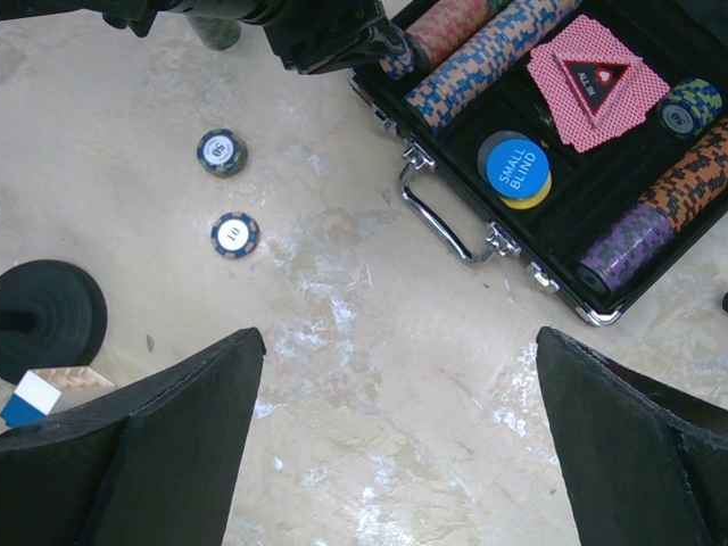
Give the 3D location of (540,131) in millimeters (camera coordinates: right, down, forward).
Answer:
(147, -118, 401)

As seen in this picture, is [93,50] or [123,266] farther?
[93,50]

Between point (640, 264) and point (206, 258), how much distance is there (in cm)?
35.2

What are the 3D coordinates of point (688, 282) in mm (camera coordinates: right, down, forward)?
(265, 8, 381)

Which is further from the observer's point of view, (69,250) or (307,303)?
(69,250)

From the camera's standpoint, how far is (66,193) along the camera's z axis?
18.38 inches

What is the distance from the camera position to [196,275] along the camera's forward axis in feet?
1.438

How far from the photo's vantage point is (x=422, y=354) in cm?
40.1

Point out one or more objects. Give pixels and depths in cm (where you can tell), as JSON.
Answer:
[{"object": "yellow button", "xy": [537, 200], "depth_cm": 39.4}, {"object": "round blue button", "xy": [515, 167], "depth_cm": 39.0}, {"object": "wire handle", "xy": [438, 225]}, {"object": "counter", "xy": [366, 386], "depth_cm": 40.4}]

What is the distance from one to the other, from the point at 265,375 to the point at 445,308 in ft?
0.522

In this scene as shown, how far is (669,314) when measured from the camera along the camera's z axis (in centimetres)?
37.9

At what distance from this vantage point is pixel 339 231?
42.7cm

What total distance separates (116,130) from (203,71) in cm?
9.6

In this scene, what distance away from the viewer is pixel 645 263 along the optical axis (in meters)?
0.351

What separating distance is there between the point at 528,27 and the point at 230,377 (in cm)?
38.3

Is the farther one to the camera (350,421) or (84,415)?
(350,421)

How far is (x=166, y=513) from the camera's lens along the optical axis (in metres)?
0.090

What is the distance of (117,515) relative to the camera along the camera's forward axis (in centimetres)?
7.4
